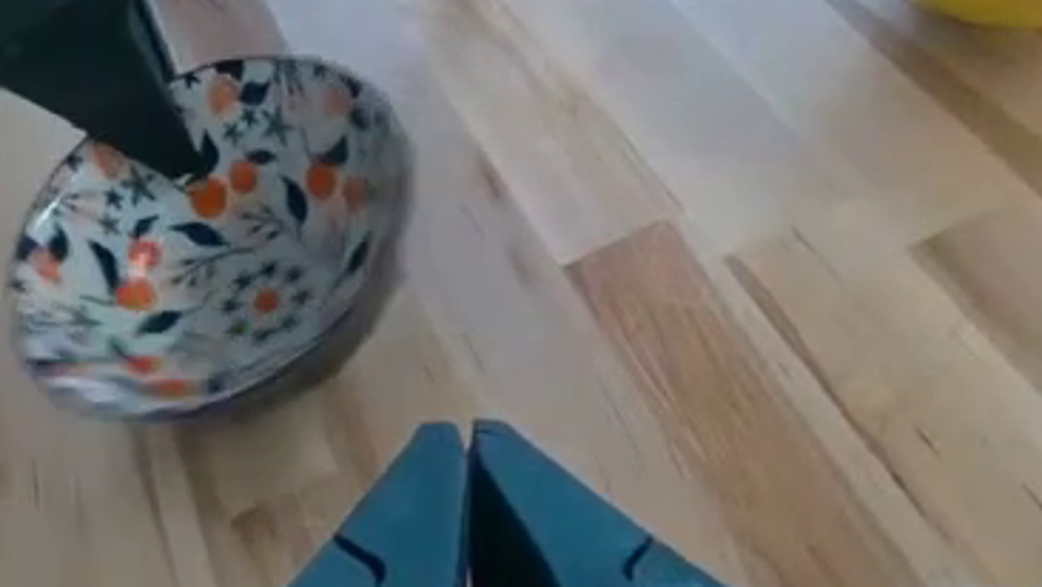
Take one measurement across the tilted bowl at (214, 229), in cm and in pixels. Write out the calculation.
Actual span ≈ 12.7 cm
Opposite edges: (30, 368), (395, 115)
Span in the image = √((395 − 30)² + (368 − 115)²) = 444 px
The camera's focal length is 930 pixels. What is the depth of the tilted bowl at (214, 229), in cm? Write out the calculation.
Distance from the camera = focal length × actual span / span in the image = 930 × 12.7 / 444 = 26.6 cm
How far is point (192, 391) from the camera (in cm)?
25.7
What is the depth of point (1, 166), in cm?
37.0
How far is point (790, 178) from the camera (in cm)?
29.2
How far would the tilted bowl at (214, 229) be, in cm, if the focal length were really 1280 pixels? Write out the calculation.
Distance from the camera = focal length × actual span / span in the image = 1280 × 12.7 / 444 = 36.6 cm
